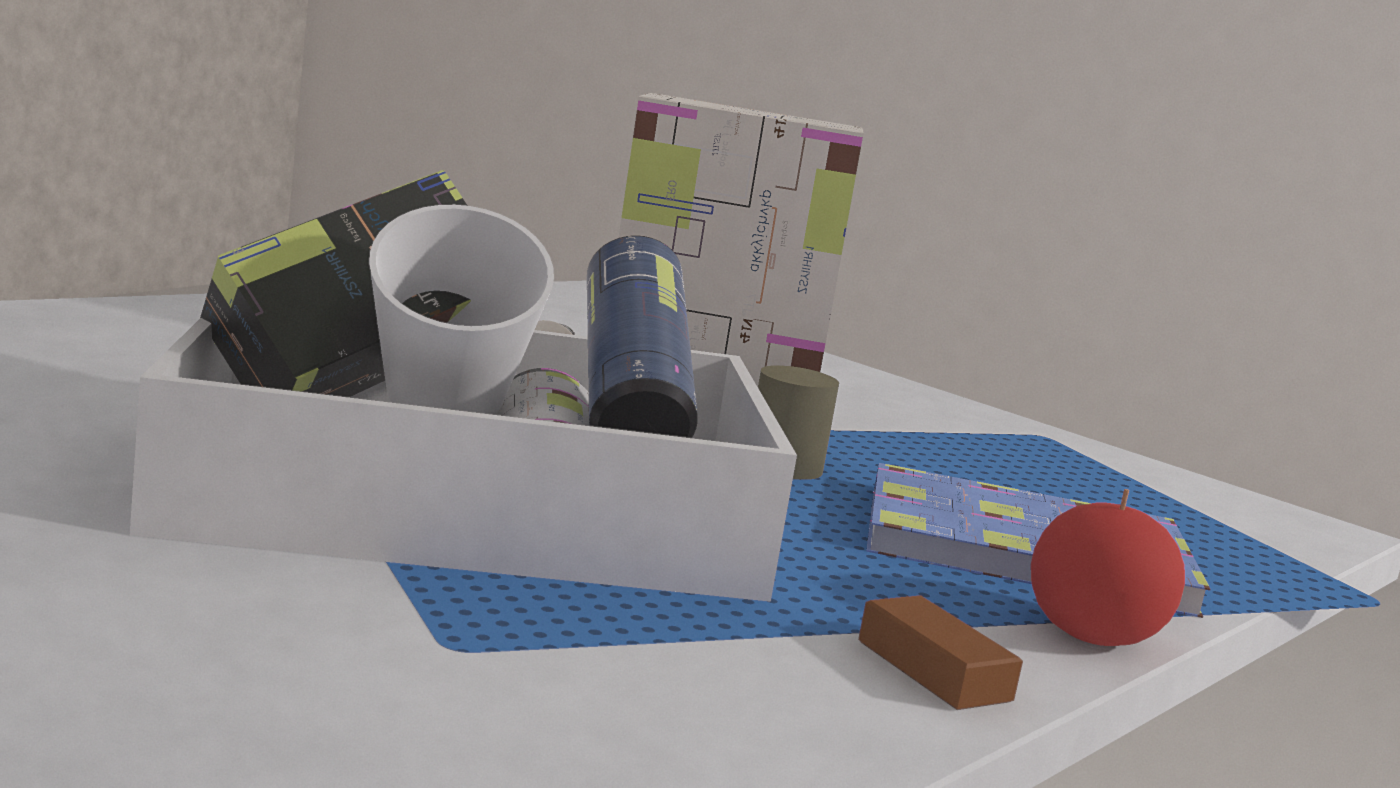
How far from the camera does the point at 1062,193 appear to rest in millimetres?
3919

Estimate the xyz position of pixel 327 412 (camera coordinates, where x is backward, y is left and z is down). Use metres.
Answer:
(-0.671, 0.169, 0.008)

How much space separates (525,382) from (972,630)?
0.277 meters

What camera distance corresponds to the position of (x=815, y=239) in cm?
95.8

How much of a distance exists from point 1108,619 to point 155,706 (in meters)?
0.425

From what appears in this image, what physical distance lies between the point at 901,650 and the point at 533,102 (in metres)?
4.119

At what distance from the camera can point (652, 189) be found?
961mm

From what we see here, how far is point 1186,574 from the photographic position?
806mm

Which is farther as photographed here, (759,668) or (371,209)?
(371,209)

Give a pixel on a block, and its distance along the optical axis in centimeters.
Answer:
(940,652), 63.9 centimeters

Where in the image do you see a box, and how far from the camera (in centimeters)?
[745,221], 96.0 centimeters

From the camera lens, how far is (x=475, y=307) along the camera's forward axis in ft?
2.549

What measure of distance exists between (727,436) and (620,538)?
169 millimetres

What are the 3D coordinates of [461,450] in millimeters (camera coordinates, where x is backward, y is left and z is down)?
(-682, 110, 26)

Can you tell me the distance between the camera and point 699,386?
0.887m

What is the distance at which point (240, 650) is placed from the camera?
58.2cm

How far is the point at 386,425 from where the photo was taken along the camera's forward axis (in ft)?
2.215

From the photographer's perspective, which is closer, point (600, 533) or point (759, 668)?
point (759, 668)

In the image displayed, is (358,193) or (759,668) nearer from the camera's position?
(759,668)
